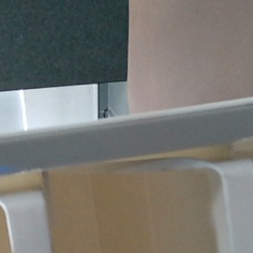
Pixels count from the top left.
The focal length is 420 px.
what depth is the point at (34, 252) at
The depth of the point at (34, 252) is 12 cm.

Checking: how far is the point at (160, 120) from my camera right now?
From the lens, the point at (160, 120) is about 13 cm away.

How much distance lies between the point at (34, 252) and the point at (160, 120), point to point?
Between the point at (34, 252) and the point at (160, 120), the distance is 5 cm.

